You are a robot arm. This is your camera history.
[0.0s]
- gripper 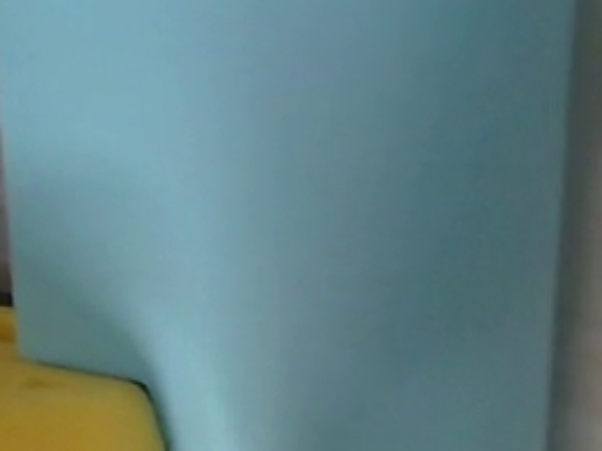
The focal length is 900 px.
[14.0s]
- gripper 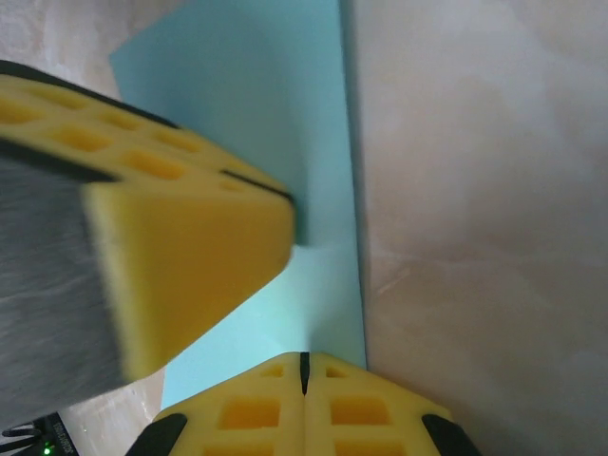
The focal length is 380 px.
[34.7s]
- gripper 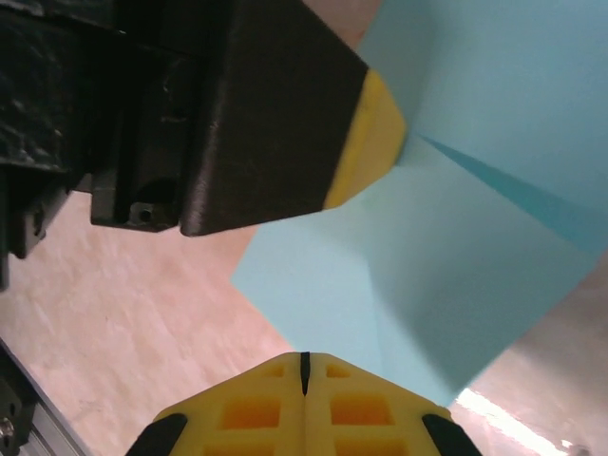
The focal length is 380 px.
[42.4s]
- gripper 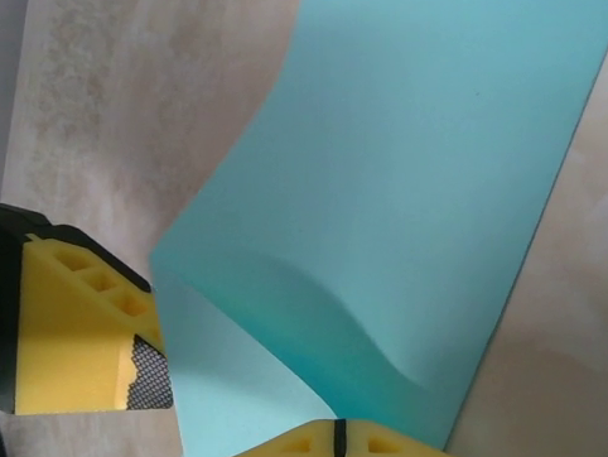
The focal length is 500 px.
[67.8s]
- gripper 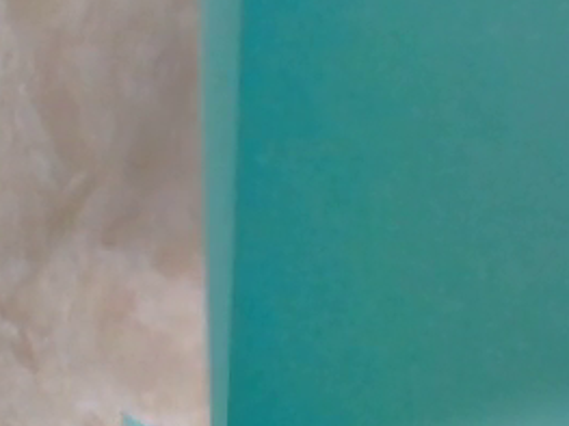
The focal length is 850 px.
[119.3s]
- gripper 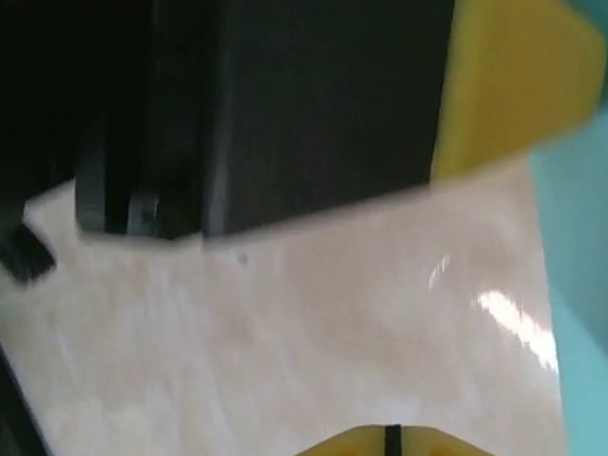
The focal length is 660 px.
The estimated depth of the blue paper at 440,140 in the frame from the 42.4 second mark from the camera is 10.6 cm.
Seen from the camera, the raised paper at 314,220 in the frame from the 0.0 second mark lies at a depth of 10.5 cm.
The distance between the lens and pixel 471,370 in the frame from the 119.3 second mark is 14.1 cm.
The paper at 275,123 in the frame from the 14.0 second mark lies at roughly 8.9 cm from the camera.
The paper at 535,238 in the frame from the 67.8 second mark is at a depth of 17.0 cm.
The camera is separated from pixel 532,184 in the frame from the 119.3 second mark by 12.6 cm.
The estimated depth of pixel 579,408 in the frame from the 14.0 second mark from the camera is 5.6 cm.
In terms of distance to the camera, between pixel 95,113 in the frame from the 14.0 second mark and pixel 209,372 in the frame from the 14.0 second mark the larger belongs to pixel 209,372 in the frame from the 14.0 second mark.
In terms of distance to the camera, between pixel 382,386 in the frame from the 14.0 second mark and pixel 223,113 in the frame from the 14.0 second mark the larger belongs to pixel 223,113 in the frame from the 14.0 second mark.
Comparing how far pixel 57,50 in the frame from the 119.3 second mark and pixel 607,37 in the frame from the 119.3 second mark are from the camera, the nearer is pixel 57,50 in the frame from the 119.3 second mark.
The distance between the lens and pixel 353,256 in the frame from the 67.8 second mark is 16.7 cm.
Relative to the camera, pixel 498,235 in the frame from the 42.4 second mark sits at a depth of 9.2 cm.
